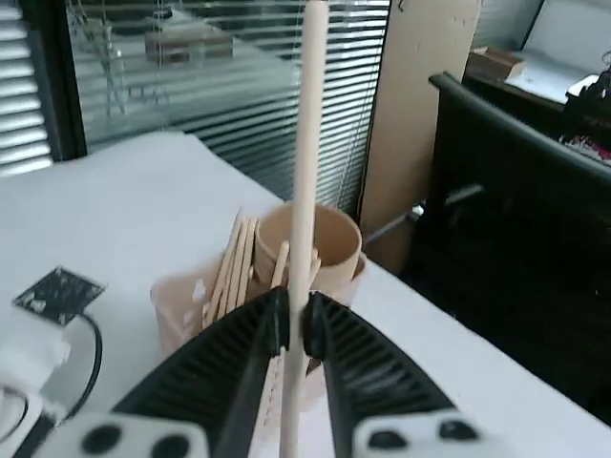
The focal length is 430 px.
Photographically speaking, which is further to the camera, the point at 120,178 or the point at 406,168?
the point at 406,168

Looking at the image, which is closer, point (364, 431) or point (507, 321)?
point (364, 431)

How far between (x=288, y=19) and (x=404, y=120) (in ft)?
1.578

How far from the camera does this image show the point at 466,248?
77.1 centimetres

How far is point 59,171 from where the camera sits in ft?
1.997

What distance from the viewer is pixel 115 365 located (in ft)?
1.292

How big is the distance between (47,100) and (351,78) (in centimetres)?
71.0

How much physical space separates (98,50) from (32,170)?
20.2 centimetres

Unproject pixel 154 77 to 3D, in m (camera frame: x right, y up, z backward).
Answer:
(-0.270, 0.256, -0.730)

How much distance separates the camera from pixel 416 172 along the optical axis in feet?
4.628

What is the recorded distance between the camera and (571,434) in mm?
414

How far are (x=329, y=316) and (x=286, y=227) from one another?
0.705 feet

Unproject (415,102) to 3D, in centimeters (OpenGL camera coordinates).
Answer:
(29.0, 36.2, -123.0)

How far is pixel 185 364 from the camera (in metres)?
0.096

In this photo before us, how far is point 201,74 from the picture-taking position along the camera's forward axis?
31.42 inches

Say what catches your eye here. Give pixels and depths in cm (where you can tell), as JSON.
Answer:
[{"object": "single chopstick", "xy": [309, 142], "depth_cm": 12.3}, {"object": "basket", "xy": [181, 311], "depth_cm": 29.2}, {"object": "cup", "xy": [319, 243]}, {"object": "bundled chopsticks", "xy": [234, 262], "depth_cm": 29.5}]

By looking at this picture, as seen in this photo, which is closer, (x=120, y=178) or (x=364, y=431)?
(x=364, y=431)

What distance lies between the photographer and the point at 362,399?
0.290 feet
